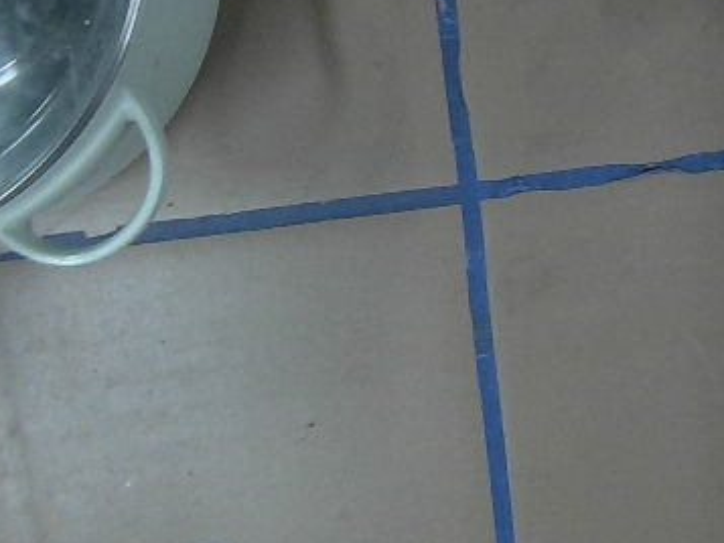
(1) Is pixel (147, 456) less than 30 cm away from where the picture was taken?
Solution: no
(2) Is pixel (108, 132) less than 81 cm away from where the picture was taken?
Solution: yes
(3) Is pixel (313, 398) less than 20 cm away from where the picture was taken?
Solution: no
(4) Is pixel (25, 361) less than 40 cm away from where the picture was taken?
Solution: no
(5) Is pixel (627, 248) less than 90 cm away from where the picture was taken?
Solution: yes
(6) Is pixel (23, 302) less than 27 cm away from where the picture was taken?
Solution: no
